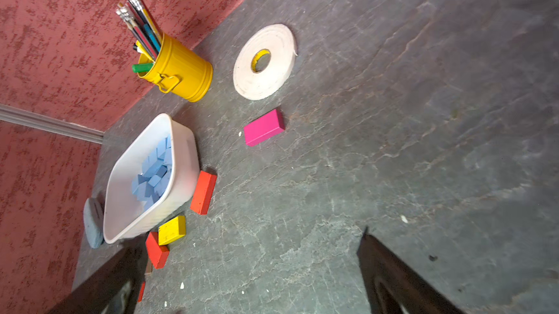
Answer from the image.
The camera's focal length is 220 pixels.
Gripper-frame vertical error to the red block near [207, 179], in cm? The gripper should go 14.0 cm down.
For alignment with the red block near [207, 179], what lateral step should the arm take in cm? Best guess: 7.1 cm left.
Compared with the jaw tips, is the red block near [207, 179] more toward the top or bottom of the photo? The red block near [207, 179] is nearer the top of the photo than the jaw tips.
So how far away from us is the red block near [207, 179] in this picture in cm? That's 35.4 cm.
